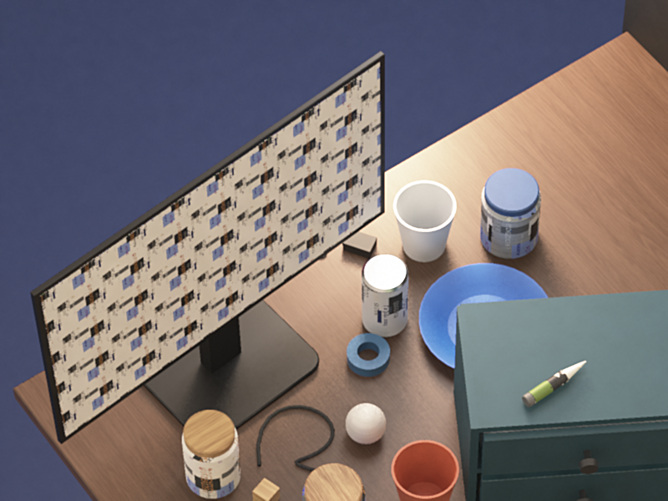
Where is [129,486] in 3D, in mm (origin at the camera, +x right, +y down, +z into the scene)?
(-285, 328, 3918)

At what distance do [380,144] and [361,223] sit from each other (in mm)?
157

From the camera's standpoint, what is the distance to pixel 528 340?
378.2 cm

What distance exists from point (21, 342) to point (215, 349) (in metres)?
1.188

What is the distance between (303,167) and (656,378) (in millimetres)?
549

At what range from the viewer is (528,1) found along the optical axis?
5.529 metres

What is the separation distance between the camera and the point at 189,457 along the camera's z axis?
12.566 ft

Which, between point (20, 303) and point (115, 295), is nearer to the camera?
point (115, 295)

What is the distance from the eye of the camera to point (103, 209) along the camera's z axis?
5.257m

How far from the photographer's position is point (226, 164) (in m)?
3.639

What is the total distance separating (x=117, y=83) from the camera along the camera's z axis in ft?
17.806

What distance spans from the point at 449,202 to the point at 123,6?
1.615 meters

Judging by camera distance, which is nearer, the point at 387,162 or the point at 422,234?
the point at 422,234

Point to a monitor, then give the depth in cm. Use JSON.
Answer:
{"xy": [217, 270], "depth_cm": 380.3}

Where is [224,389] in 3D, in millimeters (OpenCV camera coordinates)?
(-156, 197, 3995)

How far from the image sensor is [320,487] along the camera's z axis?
377.2cm

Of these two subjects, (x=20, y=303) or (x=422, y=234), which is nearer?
(x=422, y=234)

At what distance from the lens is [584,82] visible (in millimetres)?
4314

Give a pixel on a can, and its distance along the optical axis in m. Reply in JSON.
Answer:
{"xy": [384, 295], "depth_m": 3.960}
